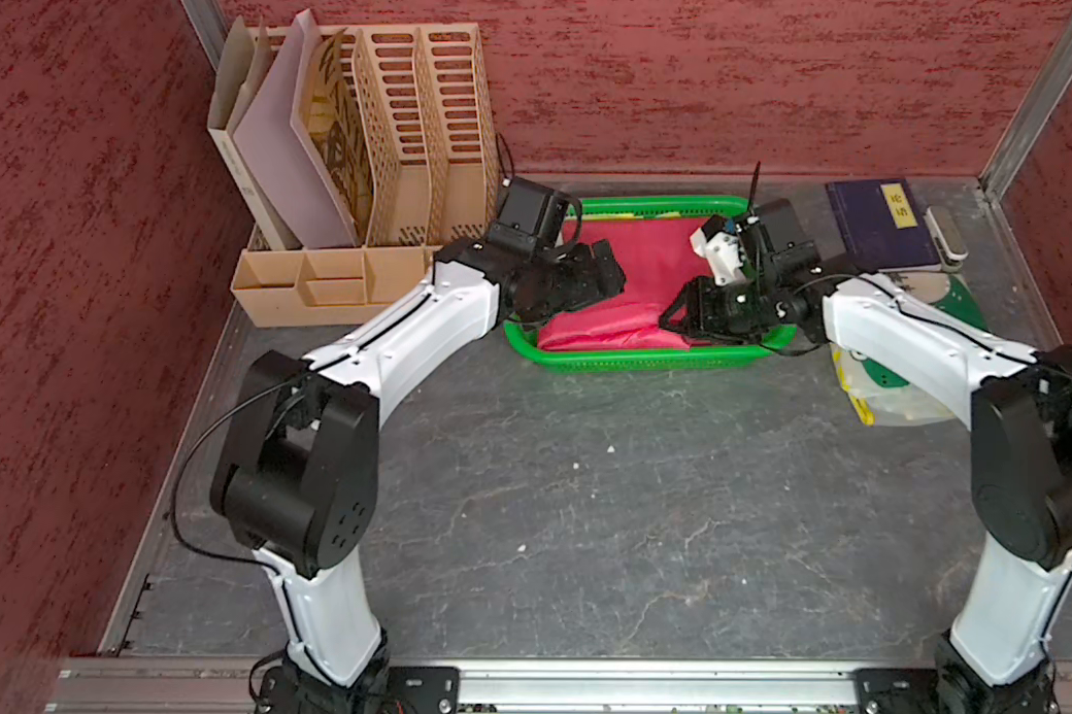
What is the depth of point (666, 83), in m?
1.12
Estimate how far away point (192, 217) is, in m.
1.00
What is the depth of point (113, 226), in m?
0.84
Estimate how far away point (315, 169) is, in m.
0.92
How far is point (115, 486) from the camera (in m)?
0.86
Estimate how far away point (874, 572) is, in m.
0.85
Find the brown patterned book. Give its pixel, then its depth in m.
(333, 116), 1.027 m
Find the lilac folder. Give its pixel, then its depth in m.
(300, 203), 0.988 m
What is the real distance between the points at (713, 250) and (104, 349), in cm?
69.7
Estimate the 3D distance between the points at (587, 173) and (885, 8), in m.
0.53
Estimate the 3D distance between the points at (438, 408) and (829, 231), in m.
0.64
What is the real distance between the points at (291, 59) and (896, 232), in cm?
90.8
